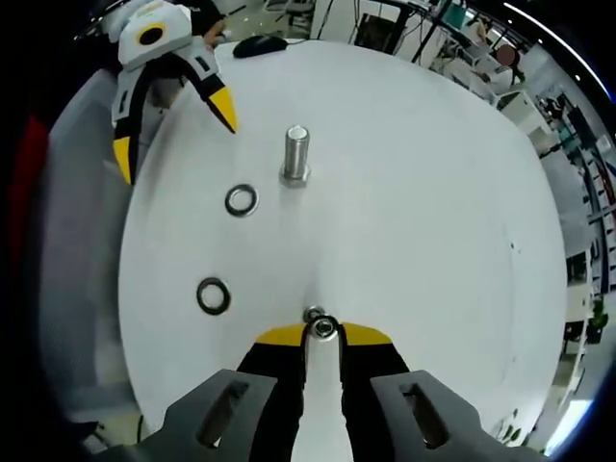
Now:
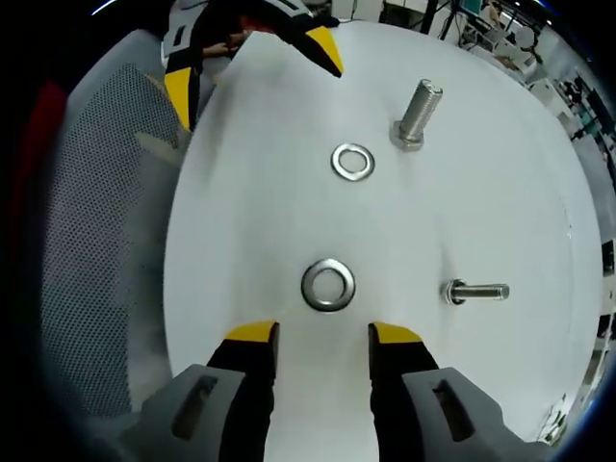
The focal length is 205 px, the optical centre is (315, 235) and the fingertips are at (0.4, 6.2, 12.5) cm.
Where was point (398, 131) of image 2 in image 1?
[284, 171]
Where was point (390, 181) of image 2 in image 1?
[273, 214]
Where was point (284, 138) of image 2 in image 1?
[197, 180]
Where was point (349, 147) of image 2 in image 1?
[241, 188]
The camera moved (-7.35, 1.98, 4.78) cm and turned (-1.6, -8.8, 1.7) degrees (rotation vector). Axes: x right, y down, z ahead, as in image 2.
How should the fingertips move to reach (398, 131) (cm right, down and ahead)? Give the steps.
Match in image 1: (284, 171)
Lens distortion: too large to triangulate
Estimated depth ≈ 14.9 cm
Right of the camera ≈ 7.2 cm
Down from the camera ≈ -9.0 cm
From the fingertips = (right, down, depth) - fingertips = (7.2, -9.0, 14.9) - (0.4, 6.2, 12.5) = (6.8, -15.2, 2.4) cm
Is that point where the fingertips would close? no
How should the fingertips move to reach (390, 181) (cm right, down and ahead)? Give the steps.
Match in image 1: (273, 214)
Lens distortion: too large to triangulate
Estimated depth ≈ 15.0 cm
Right of the camera ≈ 5.9 cm
Down from the camera ≈ -4.3 cm
From the fingertips = (right, down, depth) - fingertips = (5.9, -4.3, 15.0) - (0.4, 6.2, 12.5) = (5.5, -10.5, 2.5) cm
Is that point where the fingertips would close? no
